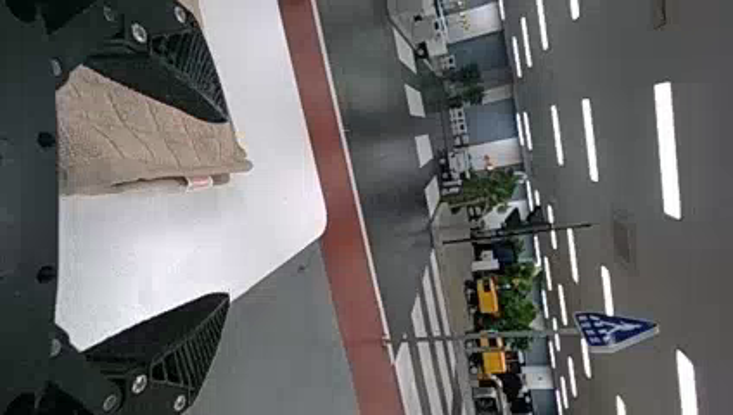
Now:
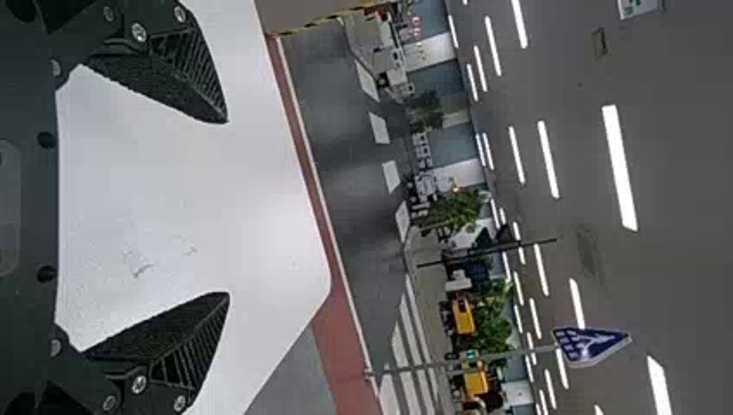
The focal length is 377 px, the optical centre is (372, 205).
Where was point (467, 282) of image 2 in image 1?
[494, 263]
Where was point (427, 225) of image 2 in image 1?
[457, 203]
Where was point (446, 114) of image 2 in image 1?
[487, 90]
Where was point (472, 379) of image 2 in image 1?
[491, 358]
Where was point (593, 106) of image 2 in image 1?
[646, 83]
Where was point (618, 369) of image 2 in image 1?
[643, 361]
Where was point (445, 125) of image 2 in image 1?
[484, 101]
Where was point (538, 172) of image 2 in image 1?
[578, 154]
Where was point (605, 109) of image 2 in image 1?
[658, 87]
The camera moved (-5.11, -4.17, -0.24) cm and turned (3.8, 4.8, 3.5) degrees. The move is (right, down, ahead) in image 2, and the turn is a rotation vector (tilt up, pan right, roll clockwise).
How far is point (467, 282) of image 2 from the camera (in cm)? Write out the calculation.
Same point in image 1: (494, 263)
Lens distortion: small
Without the rotation = (494, 263) rotated by (-3.8, -4.8, -3.5) degrees = (465, 281)
Shift in x = 465 - 467 = -2 px, too small to triangulate
Depth by eye ≈ 1300.1 cm
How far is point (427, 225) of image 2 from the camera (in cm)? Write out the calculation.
Same point in image 1: (457, 203)
Lens distortion: small
Without the rotation = (457, 203) rotated by (-3.8, -4.8, -3.5) degrees = (425, 224)
Shift in x = 425 - 427 = -2 px, too small to triangulate
Depth by eye ≈ 888.1 cm
